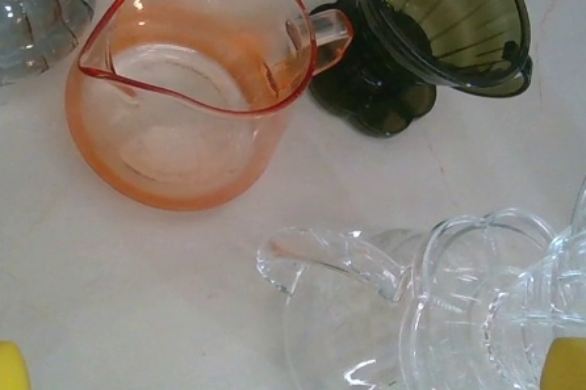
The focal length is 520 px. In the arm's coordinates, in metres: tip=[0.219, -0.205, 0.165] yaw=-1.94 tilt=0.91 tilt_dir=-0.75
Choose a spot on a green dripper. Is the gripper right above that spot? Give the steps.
Green dripper: at (440, 11)
Spot straight below the gripper: (133, 374)
Offset right in the picture ≈ 0.152 m
Offset up in the picture ≈ 0.200 m
Picture right, in the arm's axes = (cos(yaw), sin(yaw)) = (cos(-1.94), sin(-1.94)) = (-0.361, -0.933)
Picture up, in the arm's axes = (-sin(yaw), cos(yaw)) = (0.933, -0.361)
Move = offset right × picture right + offset up × picture up = 0.152 × (-0.361, -0.933) + 0.200 × (0.933, -0.361) = (0.132, -0.214) m
Goal = tip + move = (0.219, -0.205) + (0.132, -0.214) = (0.351, -0.419) m
Length of the move = √(0.132² + (-0.214)²) = 0.251 m
Lined up (within 0.02 m)? 0.251 ≥ 0.02, so no
